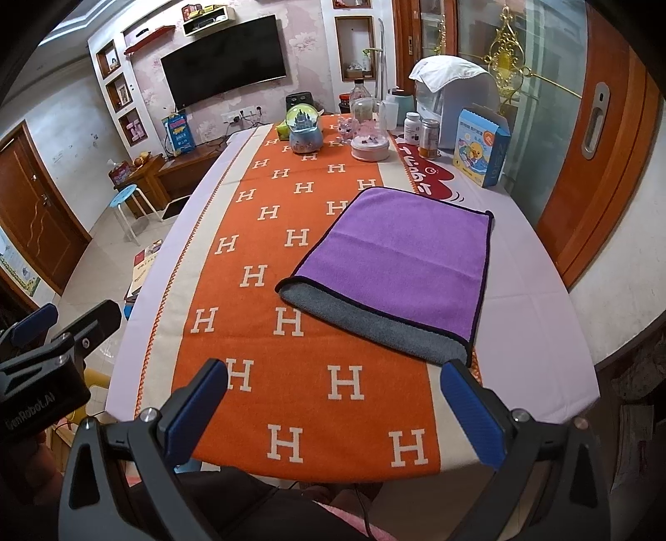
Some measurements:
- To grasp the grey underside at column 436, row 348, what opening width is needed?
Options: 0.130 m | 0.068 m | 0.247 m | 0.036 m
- 0.036 m
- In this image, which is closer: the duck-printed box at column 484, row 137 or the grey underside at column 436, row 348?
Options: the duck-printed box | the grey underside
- the grey underside
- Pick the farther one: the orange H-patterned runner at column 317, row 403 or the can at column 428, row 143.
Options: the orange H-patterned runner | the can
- the can
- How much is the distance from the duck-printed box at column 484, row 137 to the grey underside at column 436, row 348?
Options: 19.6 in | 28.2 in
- 19.6 in
